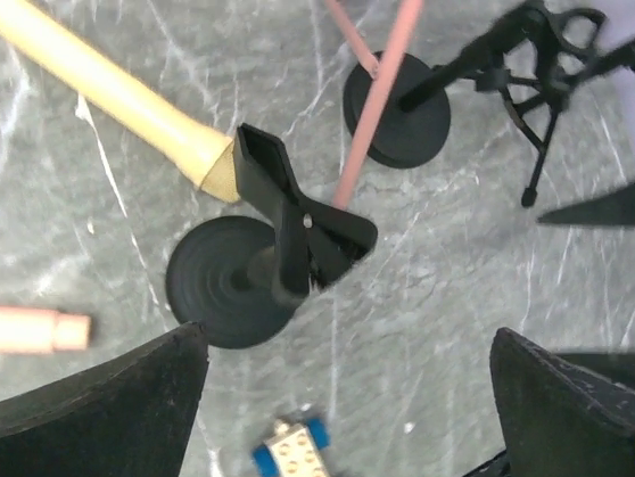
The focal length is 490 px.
L/R of the pale yellow microphone at pixel (105,85) w.r.t. gripper:
left
remaining stroke from the fingertips to the pale yellow microphone at pixel (105,85):
9.6 inches
